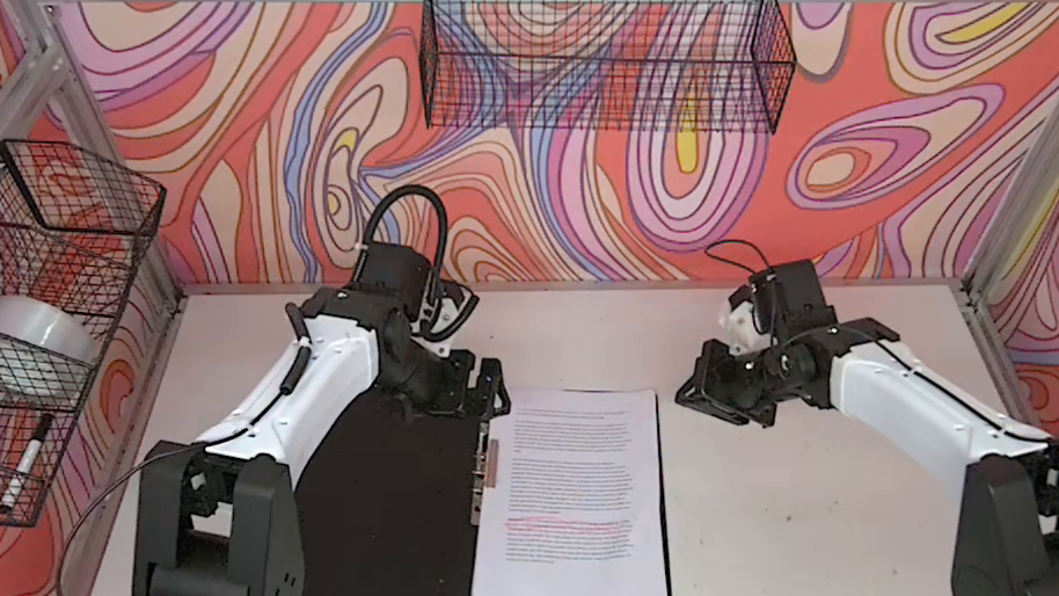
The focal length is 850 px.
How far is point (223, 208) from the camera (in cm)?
115.8
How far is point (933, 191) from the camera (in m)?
1.171
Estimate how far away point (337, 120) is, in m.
1.075
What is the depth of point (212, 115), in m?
1.065
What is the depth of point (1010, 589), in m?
0.529
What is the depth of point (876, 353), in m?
0.695
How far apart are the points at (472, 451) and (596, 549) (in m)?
0.197
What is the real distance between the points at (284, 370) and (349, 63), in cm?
53.9
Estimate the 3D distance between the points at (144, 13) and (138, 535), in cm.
68.7
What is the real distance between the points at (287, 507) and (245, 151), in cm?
70.1
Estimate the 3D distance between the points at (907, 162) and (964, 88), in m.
0.115
